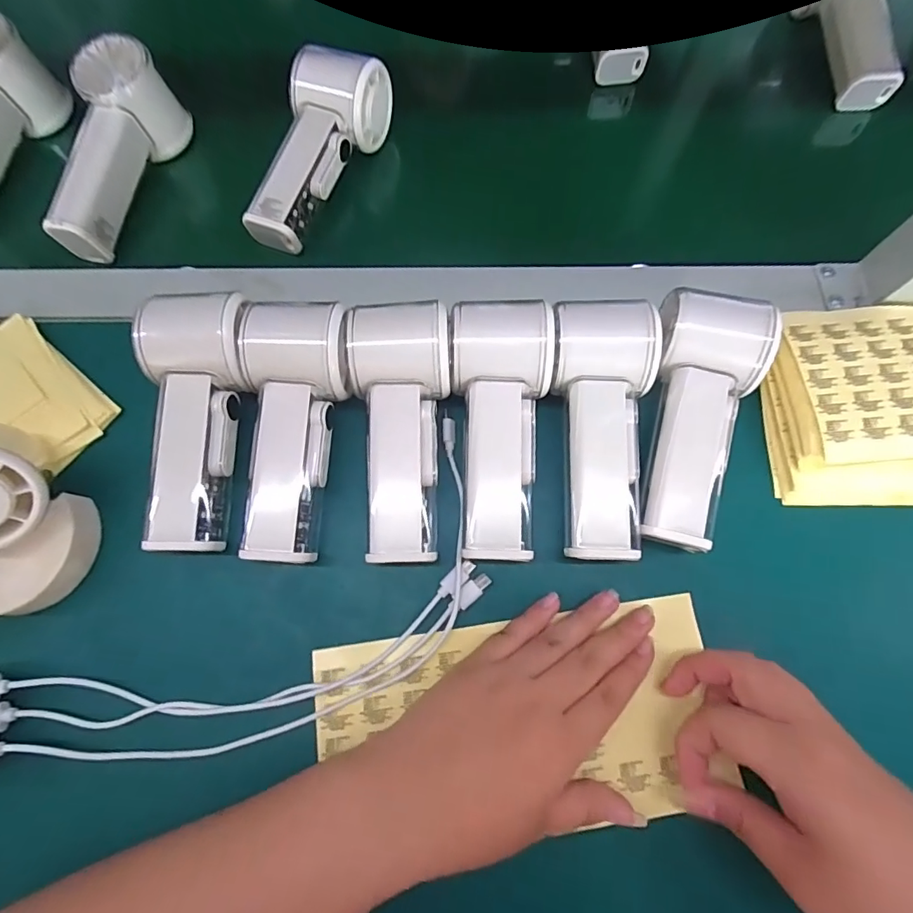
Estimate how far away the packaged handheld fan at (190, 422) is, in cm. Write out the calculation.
Edge pixels: (187, 295), (197, 552)
True span ≈ 15.1 cm
Apparent span = √((197 - 187)² + (552 - 295)²) = 257 px
Focal length ≈ 490 px
Distance from the camera = focal length · true span / apparent span = 490 · 15.1 / 257 = 28.8 cm
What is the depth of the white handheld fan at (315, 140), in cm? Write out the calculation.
Edge pixels: (357, 53), (290, 255)
True span ≈ 15.2 cm
Apparent span = √((357 - 290)² + (255 - 53)²) = 213 px
Distance from the camera = focal length · true span / apparent span = 490 · 15.2 / 213 = 35.0 cm
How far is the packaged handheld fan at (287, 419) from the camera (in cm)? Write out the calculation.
Edge pixels: (292, 303), (294, 563)
True span ≈ 15.1 cm
Apparent span = √((294 - 292)² + (563 - 303)²) = 260 px
Distance from the camera = focal length · true span / apparent span = 490 · 15.1 / 260 = 28.5 cm
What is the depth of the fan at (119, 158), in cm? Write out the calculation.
Edge pixels: (137, 39), (99, 264)
True span ≈ 16.2 cm
Apparent span = √((137 - 99)² + (264 - 39)²) = 228 px
Distance from the camera = focal length · true span / apparent span = 490 · 16.2 / 228 = 34.8 cm
